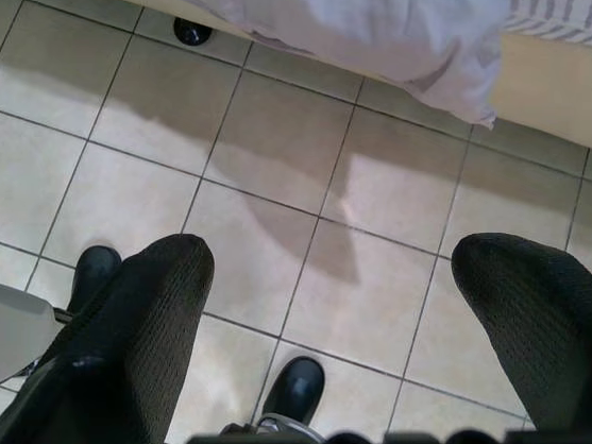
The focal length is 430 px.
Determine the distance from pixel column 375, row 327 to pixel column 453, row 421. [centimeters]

17.3

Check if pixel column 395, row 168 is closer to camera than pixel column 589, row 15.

nope

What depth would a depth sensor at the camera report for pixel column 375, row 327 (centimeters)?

63.5

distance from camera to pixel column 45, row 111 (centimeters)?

68.5

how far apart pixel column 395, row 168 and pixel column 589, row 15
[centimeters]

34.1

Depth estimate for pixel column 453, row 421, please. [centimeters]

61.6

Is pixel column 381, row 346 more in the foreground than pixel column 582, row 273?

nope

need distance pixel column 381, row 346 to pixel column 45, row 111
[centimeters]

63.3

